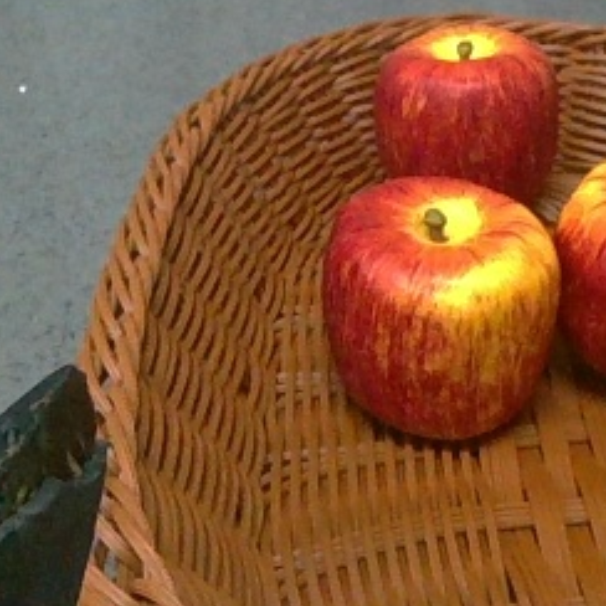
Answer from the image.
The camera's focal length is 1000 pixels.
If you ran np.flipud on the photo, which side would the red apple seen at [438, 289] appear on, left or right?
Right
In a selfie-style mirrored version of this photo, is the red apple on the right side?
No
